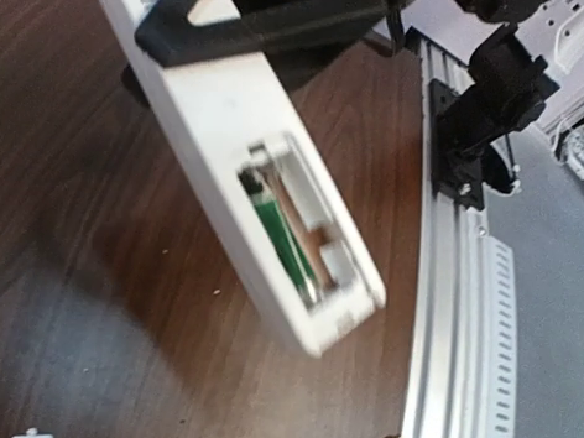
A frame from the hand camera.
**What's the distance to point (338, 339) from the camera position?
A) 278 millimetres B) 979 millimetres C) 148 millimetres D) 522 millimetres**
A

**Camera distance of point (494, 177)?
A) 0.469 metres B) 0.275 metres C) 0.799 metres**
A

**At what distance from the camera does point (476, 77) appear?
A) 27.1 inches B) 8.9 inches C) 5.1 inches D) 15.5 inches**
D

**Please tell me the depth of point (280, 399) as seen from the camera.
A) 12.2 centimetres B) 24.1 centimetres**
B

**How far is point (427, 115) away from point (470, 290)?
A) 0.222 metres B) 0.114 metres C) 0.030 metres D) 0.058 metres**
A

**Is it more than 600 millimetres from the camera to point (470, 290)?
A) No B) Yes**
A

